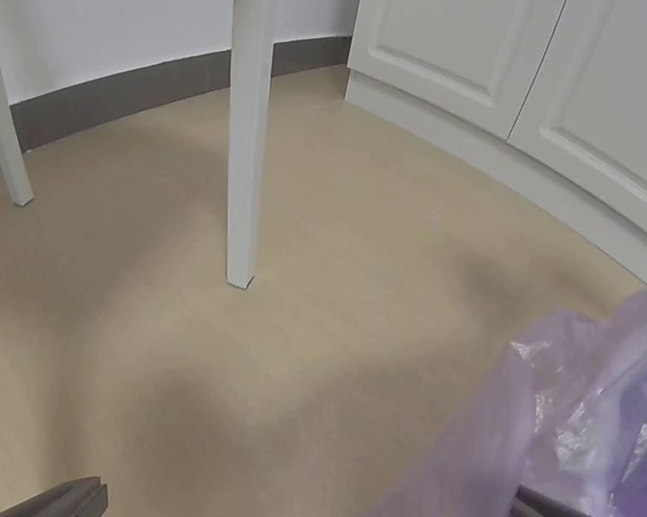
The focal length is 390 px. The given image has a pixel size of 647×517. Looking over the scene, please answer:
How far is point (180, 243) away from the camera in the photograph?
1.557ft

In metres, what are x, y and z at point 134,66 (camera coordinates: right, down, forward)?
(-0.361, -0.389, 0.667)

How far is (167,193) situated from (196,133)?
0.677ft

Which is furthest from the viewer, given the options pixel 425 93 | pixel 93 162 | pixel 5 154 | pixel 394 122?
pixel 394 122

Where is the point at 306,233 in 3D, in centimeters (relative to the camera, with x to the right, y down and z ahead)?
(-2.3, -3.5, 53.6)

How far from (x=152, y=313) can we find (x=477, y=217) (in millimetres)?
541

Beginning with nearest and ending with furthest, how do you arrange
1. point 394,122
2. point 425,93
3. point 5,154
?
1. point 5,154
2. point 425,93
3. point 394,122

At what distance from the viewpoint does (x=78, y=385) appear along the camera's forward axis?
1.015ft

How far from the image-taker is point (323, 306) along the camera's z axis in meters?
0.445

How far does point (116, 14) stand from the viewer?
578 mm

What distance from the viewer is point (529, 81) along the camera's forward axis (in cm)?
63.9

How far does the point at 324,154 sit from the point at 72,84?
0.487 meters

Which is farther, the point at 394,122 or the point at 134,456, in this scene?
the point at 394,122

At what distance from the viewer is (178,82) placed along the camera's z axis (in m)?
0.766

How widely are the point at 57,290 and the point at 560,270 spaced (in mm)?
739

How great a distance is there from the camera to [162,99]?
0.756m

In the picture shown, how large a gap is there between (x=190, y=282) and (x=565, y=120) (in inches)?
26.81

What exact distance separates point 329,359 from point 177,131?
540 mm

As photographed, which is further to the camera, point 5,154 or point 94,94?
point 94,94

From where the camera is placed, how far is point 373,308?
459 mm

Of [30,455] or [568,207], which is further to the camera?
[568,207]

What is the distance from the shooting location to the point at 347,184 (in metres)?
0.648

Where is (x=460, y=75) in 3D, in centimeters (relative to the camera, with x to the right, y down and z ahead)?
(27.4, -35.9, 71.8)
